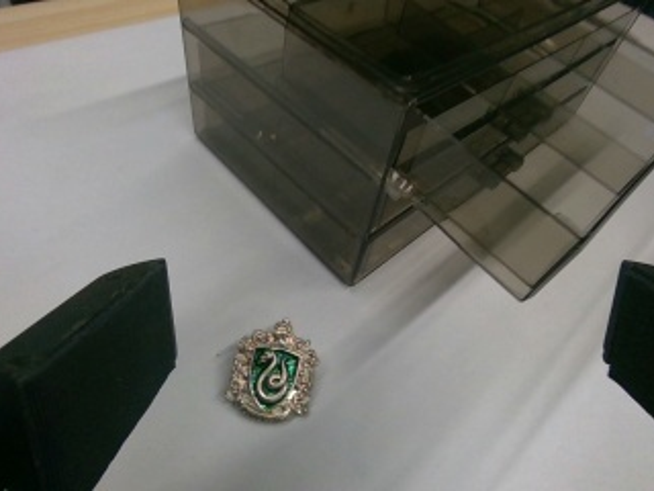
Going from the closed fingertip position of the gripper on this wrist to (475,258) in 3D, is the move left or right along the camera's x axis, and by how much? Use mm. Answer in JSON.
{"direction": "right", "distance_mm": 34}

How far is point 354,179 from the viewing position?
16.9 centimetres

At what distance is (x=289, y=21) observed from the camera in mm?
157

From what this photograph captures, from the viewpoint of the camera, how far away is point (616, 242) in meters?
0.265

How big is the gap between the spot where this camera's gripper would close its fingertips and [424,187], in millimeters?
50

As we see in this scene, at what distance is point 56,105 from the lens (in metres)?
0.266

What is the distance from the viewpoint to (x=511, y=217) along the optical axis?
13.0 centimetres

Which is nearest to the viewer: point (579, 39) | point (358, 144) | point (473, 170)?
point (473, 170)

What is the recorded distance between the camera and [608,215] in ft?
0.425

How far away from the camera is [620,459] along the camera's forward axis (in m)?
0.185

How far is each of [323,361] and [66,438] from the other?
14.1 centimetres

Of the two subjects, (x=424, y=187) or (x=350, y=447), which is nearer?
(x=424, y=187)

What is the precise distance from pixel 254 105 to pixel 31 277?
12.3 cm

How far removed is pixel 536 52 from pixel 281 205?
13.8cm

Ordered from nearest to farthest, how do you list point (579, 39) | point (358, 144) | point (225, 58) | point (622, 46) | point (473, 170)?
point (473, 170) → point (358, 144) → point (225, 58) → point (579, 39) → point (622, 46)

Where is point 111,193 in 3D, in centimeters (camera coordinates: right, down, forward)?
(-11.0, -2.7, 23.2)

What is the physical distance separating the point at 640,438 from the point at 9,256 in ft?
0.968

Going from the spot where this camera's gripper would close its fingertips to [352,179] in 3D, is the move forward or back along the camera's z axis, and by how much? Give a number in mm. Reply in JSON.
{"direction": "forward", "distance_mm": 58}

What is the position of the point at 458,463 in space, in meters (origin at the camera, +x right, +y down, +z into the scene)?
(0.054, 0.088, 0.177)

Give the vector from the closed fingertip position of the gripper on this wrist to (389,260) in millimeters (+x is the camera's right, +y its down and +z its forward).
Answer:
(17, 1, 120)

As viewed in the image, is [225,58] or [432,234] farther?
[432,234]

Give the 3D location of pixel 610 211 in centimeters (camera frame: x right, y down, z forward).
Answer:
(8.6, -1.0, 13.0)

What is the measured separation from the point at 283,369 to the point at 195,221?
94 mm

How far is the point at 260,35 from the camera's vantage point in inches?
6.73

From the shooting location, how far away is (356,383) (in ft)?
0.628

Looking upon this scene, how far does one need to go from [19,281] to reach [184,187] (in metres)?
0.086
